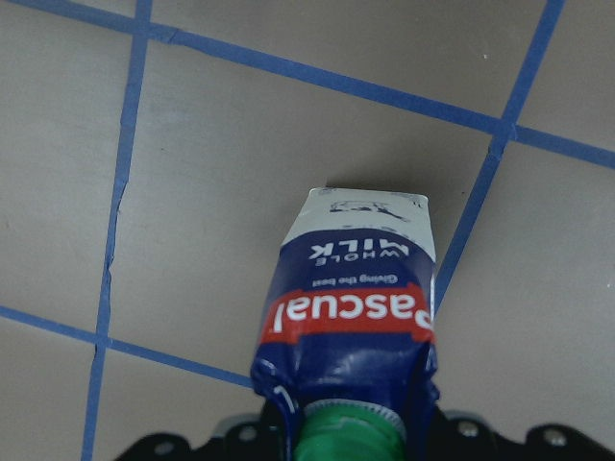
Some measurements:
Question: Can you tell how far point [166, 86] is from the camera? Report lengths in metres. Just the number.
Answer: 0.291

Question: Find the green cap and give the pixel. Don't guess: give "NOT_FOUND" if it isn't shown.
Answer: [352, 426]

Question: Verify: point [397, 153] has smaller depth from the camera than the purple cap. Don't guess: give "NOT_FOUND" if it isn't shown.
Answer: NOT_FOUND

Question: Need the farther of point [17, 383] and point [565, 127] from the camera.
Answer: point [17, 383]

